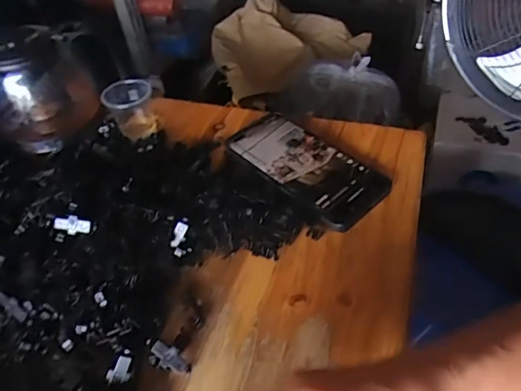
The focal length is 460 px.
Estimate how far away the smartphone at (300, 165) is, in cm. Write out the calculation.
Edge pixels: (235, 132), (371, 209)
Actual size parallel to the image plane ≈ 15.3 cm
Size in the image = √((371 − 235)² + (209 − 132)²) = 156 px
Distance from the camera = focal length × actual size ÷ size in the image = 460 × 15.3 ÷ 156 = 45.1 cm
